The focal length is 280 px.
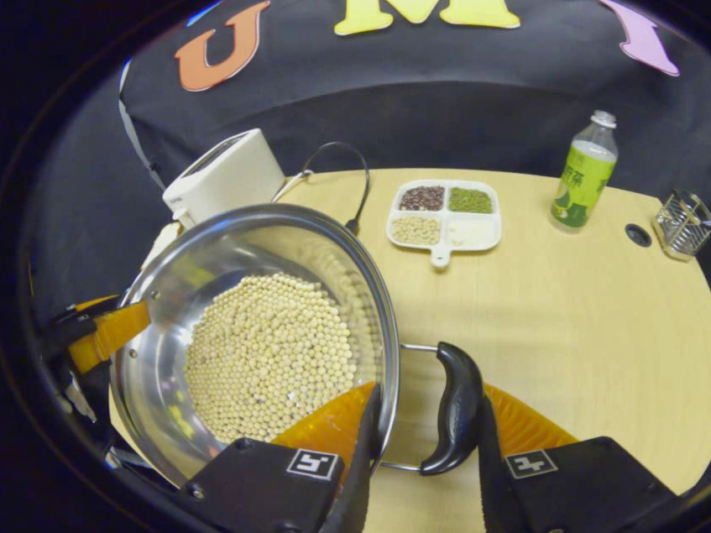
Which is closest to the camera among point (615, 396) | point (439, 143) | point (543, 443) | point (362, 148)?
point (543, 443)

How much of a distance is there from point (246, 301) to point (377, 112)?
48.9 centimetres

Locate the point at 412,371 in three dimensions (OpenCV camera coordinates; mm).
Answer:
(55, 123, 253)

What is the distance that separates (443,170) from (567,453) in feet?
1.695

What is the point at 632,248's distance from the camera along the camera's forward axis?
250mm

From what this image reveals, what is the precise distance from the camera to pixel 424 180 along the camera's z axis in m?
0.424

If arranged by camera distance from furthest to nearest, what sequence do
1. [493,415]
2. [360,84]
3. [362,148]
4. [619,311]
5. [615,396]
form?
[362,148], [360,84], [619,311], [615,396], [493,415]

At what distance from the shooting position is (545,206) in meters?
0.351

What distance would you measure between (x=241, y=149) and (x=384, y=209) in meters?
0.289

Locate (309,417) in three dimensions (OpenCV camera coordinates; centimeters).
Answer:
(-2.5, 7.5, 10.2)

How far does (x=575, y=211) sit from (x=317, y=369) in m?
0.386

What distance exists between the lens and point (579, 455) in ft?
0.130

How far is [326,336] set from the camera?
215 mm

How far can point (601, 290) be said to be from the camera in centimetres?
23.4

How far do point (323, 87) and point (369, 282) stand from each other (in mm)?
544

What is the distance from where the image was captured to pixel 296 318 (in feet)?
0.763

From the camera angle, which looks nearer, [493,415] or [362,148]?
[493,415]

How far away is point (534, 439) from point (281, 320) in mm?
216

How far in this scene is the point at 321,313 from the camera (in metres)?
0.229

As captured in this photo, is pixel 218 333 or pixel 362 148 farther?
pixel 362 148

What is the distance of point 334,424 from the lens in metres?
0.096

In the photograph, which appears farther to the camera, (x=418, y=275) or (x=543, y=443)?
(x=418, y=275)

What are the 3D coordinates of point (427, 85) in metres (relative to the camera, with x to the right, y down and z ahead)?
(0.111, -0.414, 0.406)
